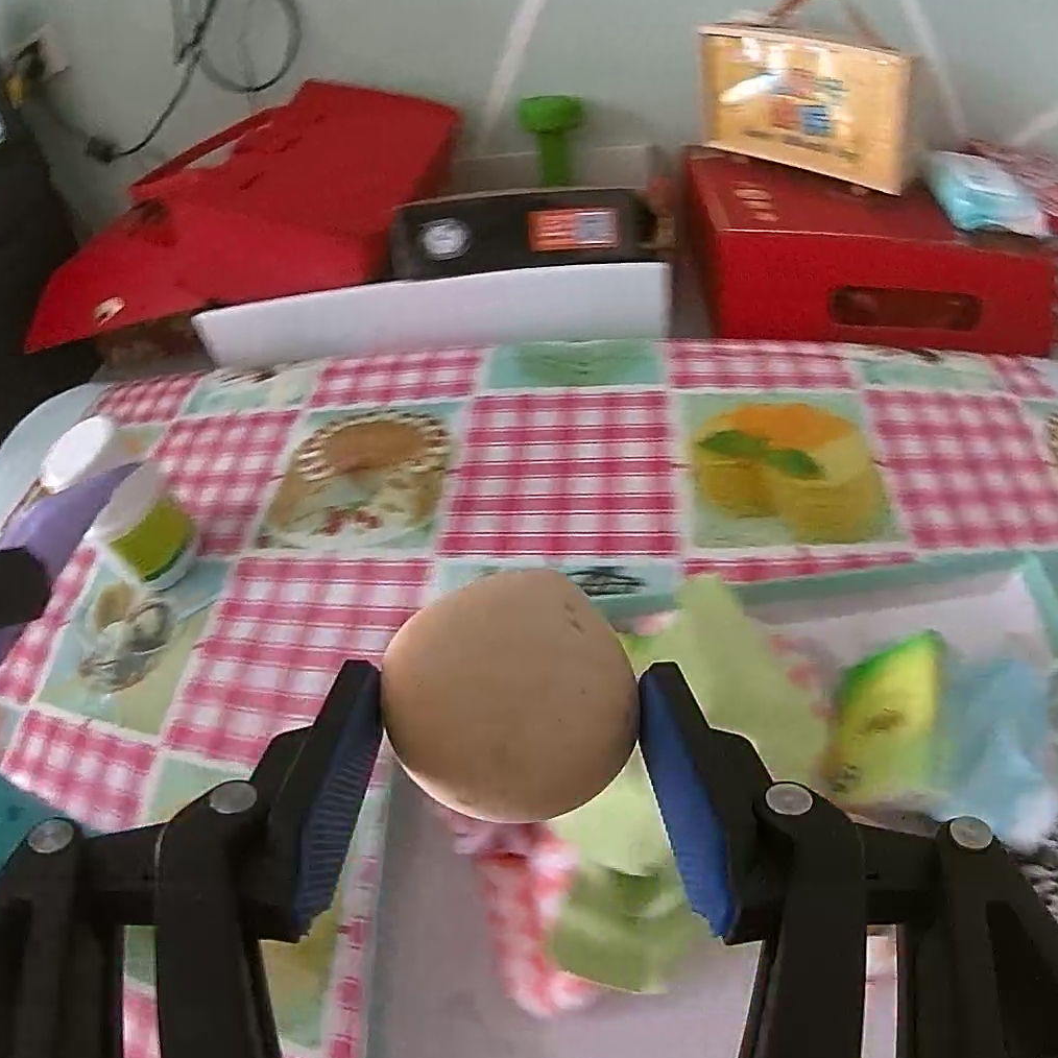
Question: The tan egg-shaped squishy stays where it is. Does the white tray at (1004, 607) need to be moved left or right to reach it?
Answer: left

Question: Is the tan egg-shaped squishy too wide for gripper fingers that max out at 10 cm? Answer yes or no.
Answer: no

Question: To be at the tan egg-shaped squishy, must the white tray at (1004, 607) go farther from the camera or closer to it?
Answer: closer

